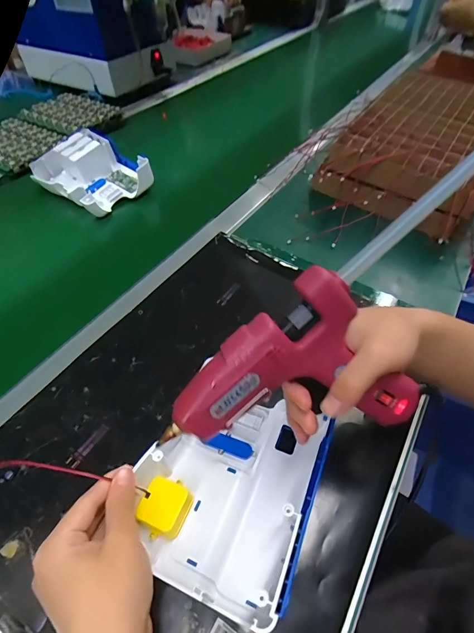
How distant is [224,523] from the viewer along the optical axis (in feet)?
0.97

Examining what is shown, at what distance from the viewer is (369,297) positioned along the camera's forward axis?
50.4 cm

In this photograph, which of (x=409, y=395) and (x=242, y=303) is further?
(x=242, y=303)

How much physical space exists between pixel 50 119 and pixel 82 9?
240 mm

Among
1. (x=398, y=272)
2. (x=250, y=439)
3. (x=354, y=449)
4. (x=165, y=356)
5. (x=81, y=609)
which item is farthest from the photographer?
(x=398, y=272)

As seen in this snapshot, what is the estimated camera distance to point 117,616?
211 millimetres

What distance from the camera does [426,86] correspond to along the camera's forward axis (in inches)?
30.22

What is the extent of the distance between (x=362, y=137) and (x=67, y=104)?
677mm

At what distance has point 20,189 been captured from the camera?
0.68m

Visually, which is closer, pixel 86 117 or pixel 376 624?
pixel 376 624

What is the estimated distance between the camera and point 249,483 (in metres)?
0.32

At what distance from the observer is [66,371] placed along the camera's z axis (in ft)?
1.33

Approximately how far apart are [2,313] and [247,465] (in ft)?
2.31

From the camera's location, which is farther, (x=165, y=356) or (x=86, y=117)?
(x=86, y=117)

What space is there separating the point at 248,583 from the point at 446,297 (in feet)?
1.52

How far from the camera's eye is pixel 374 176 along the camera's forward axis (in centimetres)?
57.7

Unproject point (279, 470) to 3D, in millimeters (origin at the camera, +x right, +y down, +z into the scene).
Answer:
(38, 140, 323)

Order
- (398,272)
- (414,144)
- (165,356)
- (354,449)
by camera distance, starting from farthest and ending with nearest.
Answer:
(414,144) > (398,272) > (354,449) > (165,356)

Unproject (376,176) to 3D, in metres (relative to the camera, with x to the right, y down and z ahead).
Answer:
(0.226, -0.227, 0.575)

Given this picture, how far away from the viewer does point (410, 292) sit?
520mm

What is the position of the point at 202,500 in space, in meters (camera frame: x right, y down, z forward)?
(-0.030, 0.159, 0.308)

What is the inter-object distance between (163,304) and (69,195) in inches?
11.34

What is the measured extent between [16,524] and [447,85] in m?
1.04
